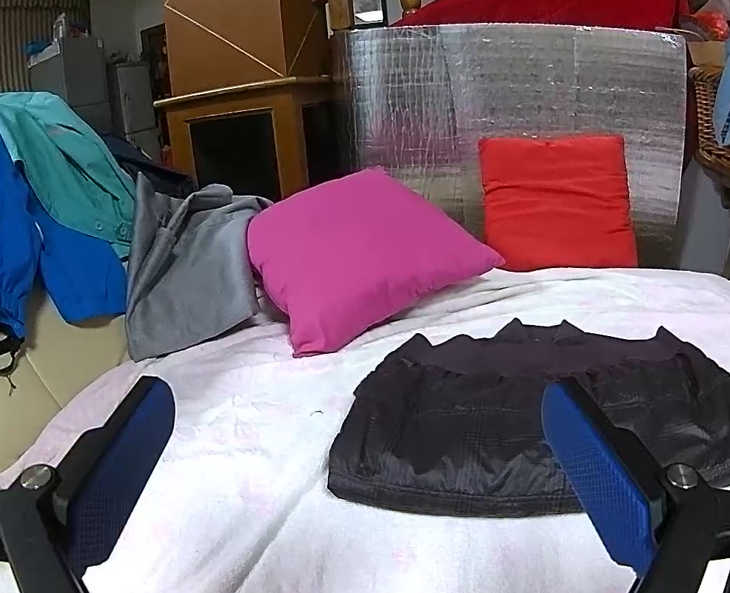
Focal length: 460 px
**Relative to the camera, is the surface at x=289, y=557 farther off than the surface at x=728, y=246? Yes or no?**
No

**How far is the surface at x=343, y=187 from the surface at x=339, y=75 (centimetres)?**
Around 53.2 centimeters

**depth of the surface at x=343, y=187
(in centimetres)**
Around 93.2 centimeters

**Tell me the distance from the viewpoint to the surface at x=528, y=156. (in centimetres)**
Around 115.7 centimeters

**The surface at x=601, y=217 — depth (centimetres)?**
Around 105.3 centimeters

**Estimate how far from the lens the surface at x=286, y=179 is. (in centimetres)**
Around 122.0 centimeters

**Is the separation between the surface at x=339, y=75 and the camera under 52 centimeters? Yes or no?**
No

